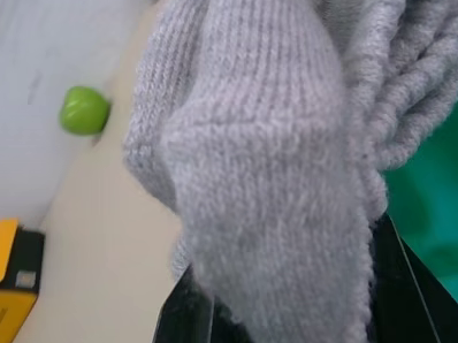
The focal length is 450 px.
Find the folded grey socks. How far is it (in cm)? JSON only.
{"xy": [280, 182], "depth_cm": 5.4}
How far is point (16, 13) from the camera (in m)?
0.62
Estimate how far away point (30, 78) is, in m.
0.67
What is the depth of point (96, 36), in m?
0.67
